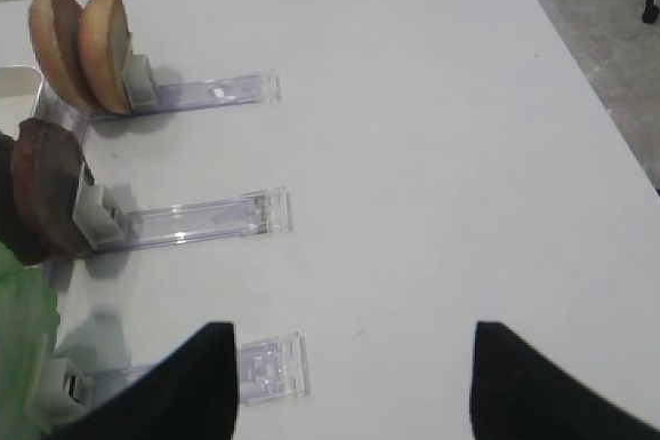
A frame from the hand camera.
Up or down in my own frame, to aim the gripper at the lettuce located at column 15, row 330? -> Down.
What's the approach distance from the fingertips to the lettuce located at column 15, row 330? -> 5.5 inches.
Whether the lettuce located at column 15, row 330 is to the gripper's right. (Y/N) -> N.
